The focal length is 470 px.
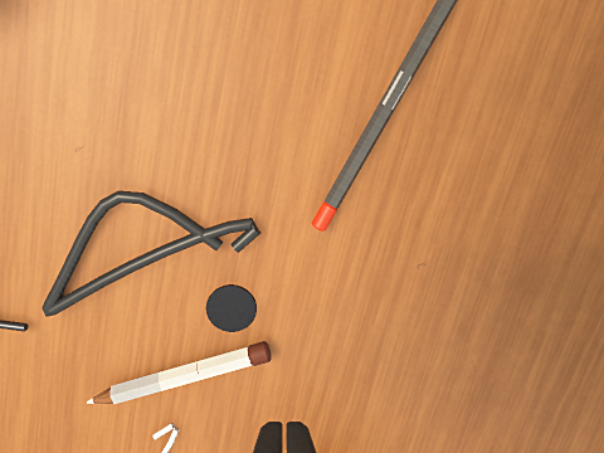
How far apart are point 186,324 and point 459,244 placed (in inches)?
5.46

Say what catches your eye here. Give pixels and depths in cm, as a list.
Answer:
- pencil (185, 374): 22.8 cm
- coin (230, 308): 22.8 cm

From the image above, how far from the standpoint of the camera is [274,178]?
214mm

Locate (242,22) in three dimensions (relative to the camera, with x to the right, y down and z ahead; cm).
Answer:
(-2.5, -8.5, 19.5)

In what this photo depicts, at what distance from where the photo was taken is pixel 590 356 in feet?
0.819

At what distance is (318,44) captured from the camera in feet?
0.654

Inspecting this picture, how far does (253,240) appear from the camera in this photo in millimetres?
222

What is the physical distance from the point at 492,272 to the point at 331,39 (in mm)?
134

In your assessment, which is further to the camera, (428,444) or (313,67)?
(428,444)

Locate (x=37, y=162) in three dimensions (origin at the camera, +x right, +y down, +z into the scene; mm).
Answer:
(-119, -29, 205)

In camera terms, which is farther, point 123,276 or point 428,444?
point 428,444

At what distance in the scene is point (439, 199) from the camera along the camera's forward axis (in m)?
0.221

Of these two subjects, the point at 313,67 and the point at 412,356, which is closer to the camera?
the point at 313,67

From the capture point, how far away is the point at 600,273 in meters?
0.237

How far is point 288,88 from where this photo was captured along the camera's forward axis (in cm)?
20.4

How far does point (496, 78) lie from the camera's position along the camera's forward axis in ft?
0.682

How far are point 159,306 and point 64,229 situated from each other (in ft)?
0.187

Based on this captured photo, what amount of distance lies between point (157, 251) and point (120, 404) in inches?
3.57
